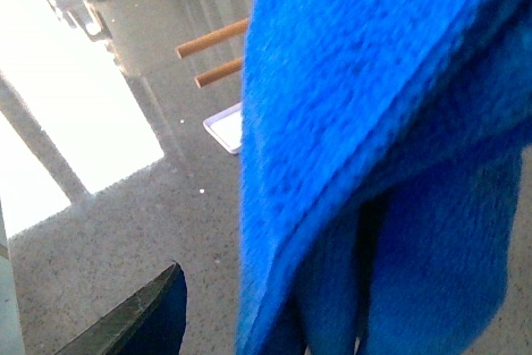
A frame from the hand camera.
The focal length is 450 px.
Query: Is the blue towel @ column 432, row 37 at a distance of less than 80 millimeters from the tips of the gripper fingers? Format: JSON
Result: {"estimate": true}
